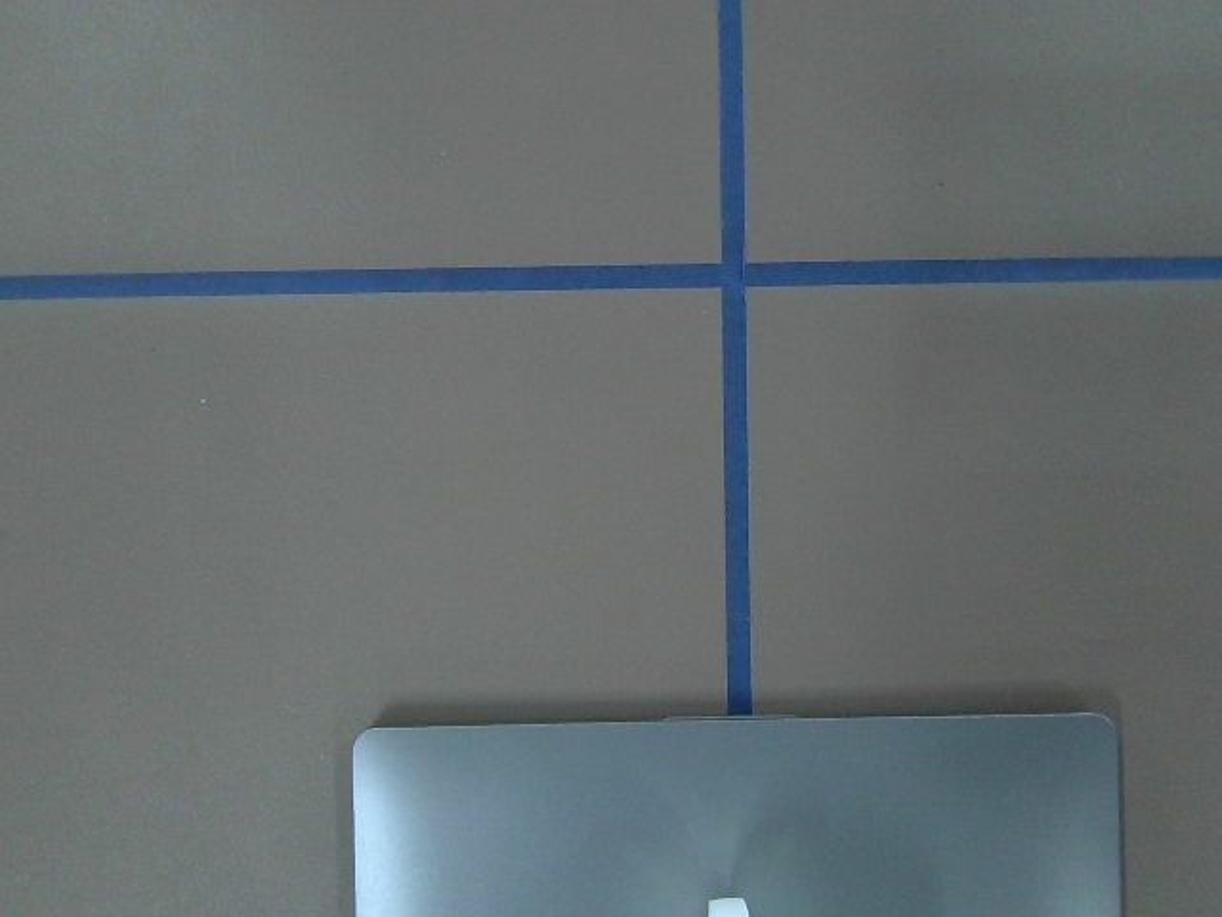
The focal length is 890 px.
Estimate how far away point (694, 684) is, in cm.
36.6
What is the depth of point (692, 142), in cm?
36.8
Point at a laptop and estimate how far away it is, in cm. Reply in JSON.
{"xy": [736, 812], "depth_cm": 35.3}
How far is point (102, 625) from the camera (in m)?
0.37
